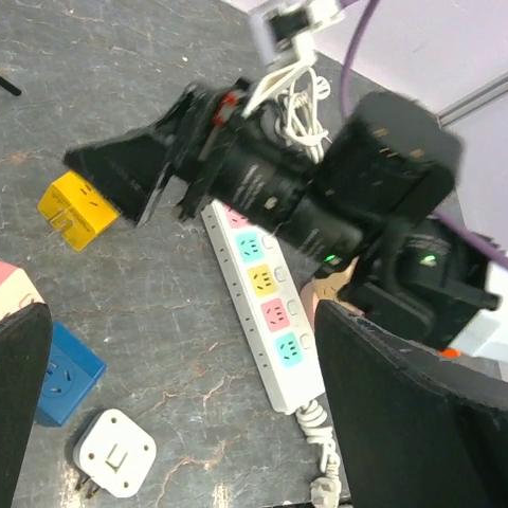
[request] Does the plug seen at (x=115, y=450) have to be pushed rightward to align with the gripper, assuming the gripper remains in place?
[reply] Yep.
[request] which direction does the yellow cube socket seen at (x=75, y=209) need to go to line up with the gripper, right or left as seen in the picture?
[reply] Right.
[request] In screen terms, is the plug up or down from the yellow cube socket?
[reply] Down.
